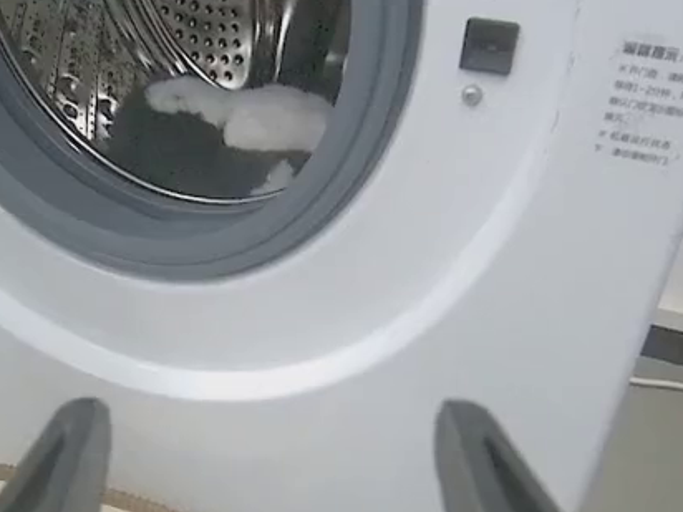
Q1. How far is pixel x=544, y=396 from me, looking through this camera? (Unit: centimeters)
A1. 42.4 centimeters

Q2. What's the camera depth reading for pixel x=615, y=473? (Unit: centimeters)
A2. 82.6 centimeters

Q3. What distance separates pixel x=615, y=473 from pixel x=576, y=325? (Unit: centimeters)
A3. 49.3 centimeters

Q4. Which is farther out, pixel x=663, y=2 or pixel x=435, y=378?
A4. Pixel x=435, y=378

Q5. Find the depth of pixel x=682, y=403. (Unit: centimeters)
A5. 93.2 centimeters

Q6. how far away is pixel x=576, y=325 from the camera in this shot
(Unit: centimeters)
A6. 40.0 centimeters

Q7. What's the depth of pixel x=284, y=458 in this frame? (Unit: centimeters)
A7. 51.6 centimeters

